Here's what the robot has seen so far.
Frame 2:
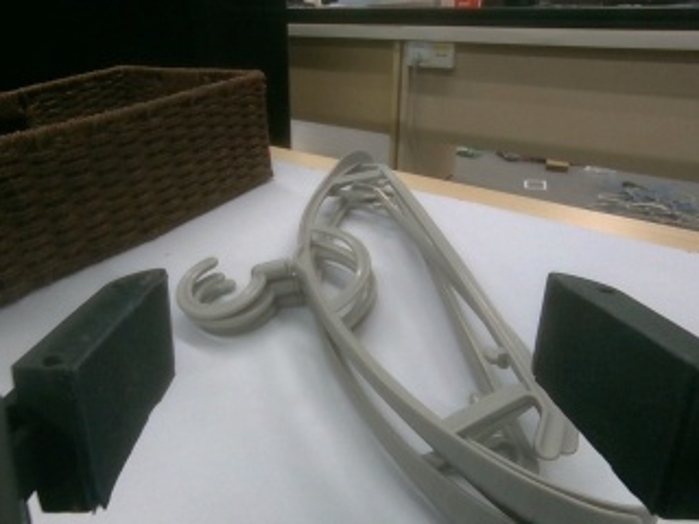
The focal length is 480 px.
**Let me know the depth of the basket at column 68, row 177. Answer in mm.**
356

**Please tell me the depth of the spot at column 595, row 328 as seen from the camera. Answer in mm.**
87

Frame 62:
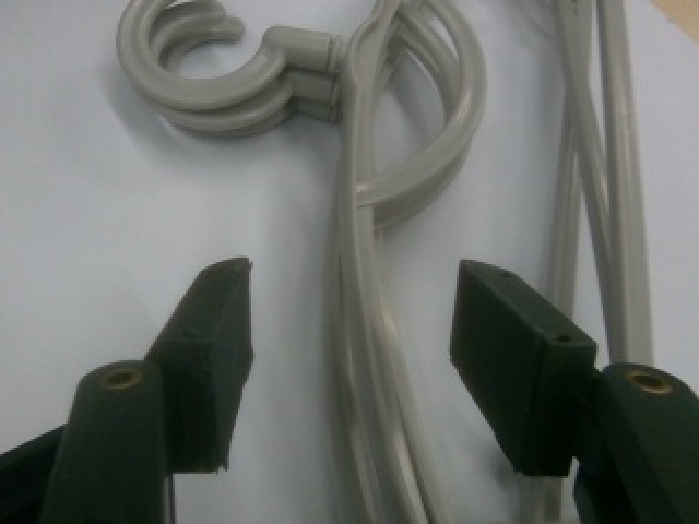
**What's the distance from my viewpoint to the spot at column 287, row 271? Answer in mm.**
166

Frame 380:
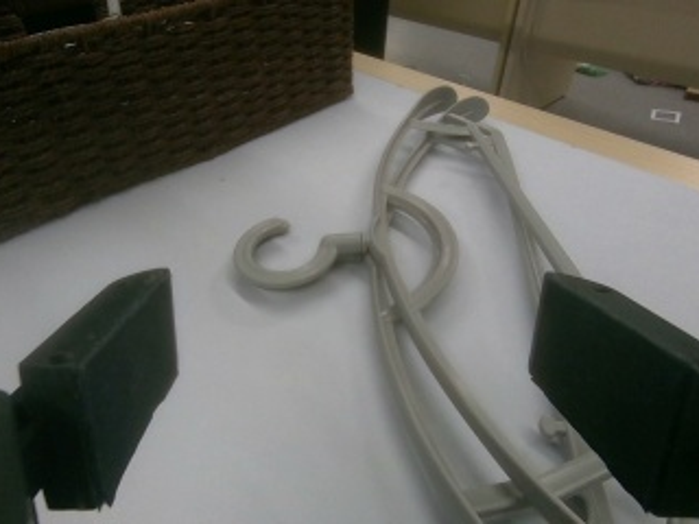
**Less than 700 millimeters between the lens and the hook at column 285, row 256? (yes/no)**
yes

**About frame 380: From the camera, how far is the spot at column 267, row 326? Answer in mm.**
263

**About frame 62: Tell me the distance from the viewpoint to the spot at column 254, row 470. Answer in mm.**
136

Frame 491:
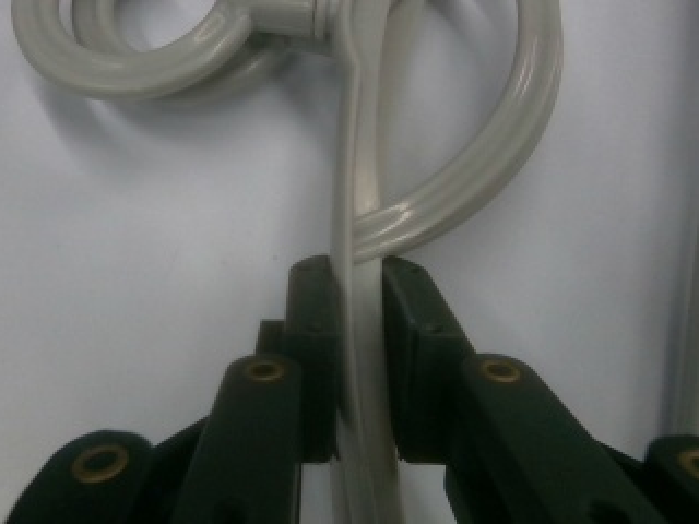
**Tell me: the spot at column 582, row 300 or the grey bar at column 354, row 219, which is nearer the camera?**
grey bar at column 354, row 219

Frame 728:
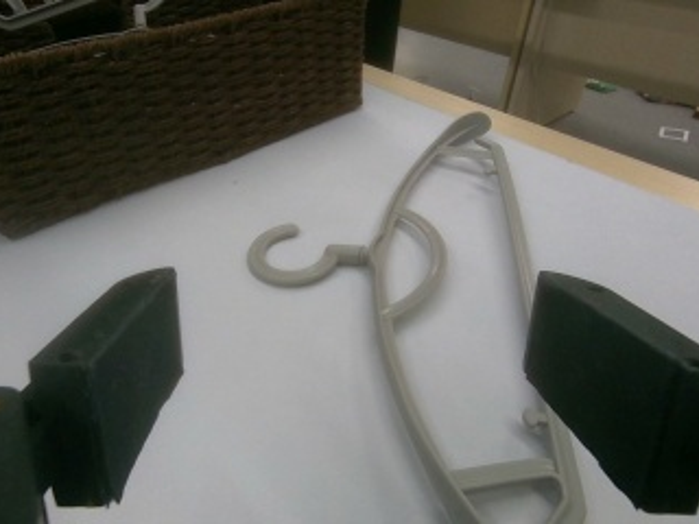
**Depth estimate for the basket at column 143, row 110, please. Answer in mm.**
356

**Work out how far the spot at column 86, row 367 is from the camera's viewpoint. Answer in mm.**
60

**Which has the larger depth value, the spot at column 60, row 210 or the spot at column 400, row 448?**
spot at column 60, row 210

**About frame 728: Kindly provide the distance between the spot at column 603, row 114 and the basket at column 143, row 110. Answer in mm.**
2192

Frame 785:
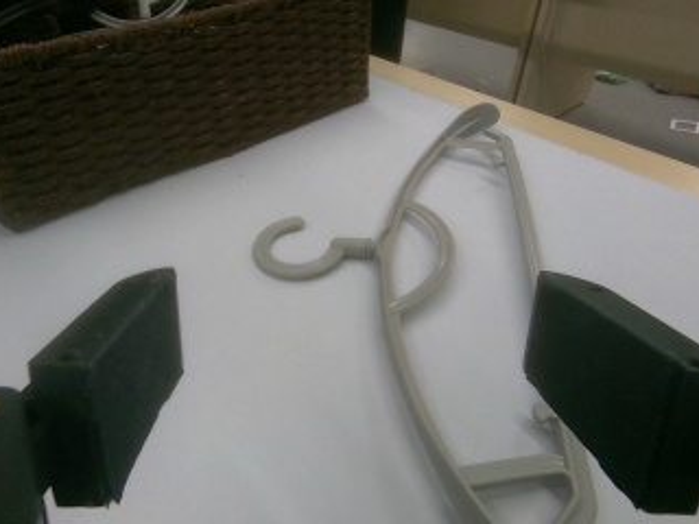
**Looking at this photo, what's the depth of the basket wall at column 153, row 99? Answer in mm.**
356

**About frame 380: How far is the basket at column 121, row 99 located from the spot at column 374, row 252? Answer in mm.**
216

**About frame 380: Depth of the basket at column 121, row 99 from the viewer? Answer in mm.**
329

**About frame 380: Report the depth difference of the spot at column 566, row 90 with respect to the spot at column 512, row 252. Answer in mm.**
1779

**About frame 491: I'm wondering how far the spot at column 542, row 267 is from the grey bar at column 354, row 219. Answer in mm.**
61

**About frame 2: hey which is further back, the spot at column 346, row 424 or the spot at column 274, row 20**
spot at column 274, row 20

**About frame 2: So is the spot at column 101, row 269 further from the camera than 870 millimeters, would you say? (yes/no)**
no

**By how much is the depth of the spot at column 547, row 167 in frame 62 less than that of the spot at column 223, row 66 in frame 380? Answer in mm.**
155

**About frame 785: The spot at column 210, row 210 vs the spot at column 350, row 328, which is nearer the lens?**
spot at column 350, row 328

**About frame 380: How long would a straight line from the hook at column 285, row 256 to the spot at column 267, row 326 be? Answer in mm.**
60

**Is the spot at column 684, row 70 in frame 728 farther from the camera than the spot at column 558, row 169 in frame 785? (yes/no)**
yes

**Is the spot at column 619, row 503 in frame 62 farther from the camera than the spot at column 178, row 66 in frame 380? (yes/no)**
no

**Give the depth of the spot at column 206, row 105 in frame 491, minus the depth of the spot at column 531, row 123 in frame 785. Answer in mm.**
-393

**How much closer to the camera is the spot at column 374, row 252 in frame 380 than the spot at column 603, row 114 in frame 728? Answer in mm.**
1810

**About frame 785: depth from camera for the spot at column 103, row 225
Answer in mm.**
343

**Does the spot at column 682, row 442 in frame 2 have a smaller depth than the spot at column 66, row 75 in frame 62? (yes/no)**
yes

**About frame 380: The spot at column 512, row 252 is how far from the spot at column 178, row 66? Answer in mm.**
275

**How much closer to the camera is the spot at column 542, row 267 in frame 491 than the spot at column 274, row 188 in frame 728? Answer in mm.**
272

